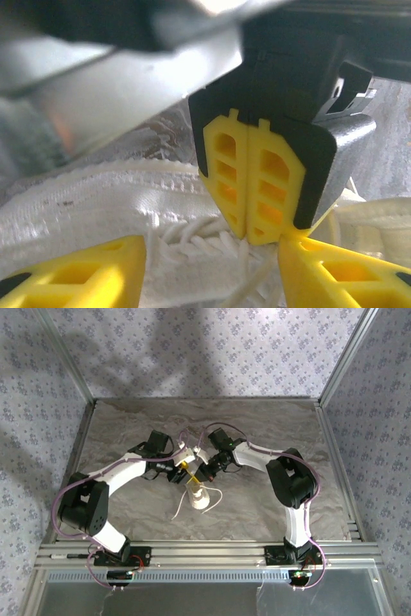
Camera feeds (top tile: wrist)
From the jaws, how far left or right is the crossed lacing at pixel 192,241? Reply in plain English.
1 cm to the left, more or less.
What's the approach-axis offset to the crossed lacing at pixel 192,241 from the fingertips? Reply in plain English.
Close to 3 cm.
